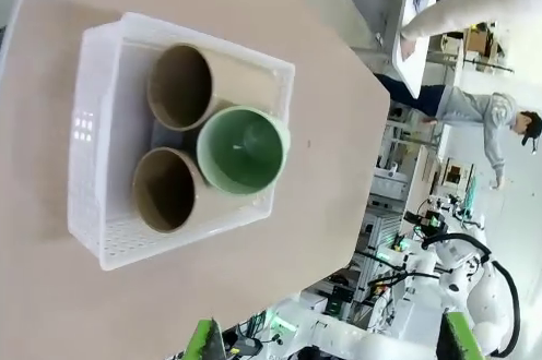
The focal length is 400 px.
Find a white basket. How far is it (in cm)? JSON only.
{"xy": [99, 192], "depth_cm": 27.5}
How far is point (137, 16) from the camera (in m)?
0.270
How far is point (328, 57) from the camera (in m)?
0.736
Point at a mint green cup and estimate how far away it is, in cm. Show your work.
Position in the image: (244, 143)
Edges: (198, 136), (283, 164)
Size in pixels = √((283 - 198)² + (164 - 136)²) = 89 px
True size ≈ 8.6 cm
Distance = focal length · true size / size in pixels = 400 · 8.6 / 89 = 38.7 cm
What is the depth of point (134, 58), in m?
0.348
